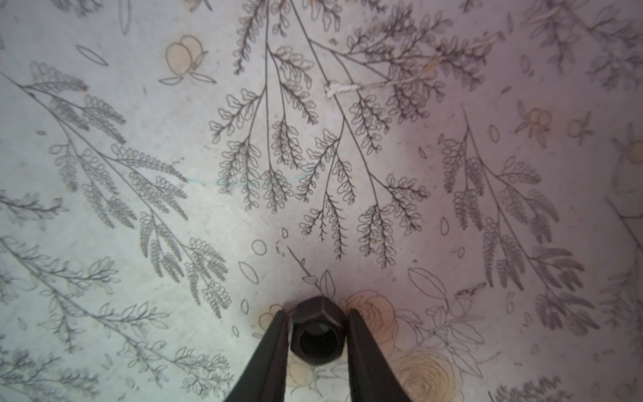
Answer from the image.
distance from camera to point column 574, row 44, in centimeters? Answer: 7.9cm
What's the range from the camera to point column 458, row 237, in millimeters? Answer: 92mm
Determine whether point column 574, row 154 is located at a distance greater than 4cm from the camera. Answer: Yes
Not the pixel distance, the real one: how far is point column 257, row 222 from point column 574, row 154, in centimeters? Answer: 12.5cm
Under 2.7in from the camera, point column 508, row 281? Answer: No
